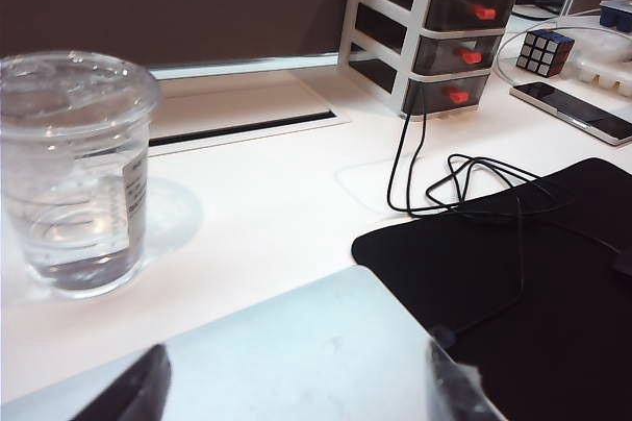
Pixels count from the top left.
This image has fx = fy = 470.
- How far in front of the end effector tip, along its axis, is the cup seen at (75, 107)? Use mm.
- Estimated 155 millimeters.
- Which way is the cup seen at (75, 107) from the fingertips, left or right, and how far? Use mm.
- That's 124 millimeters left.
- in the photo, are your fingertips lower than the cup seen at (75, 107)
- Yes.
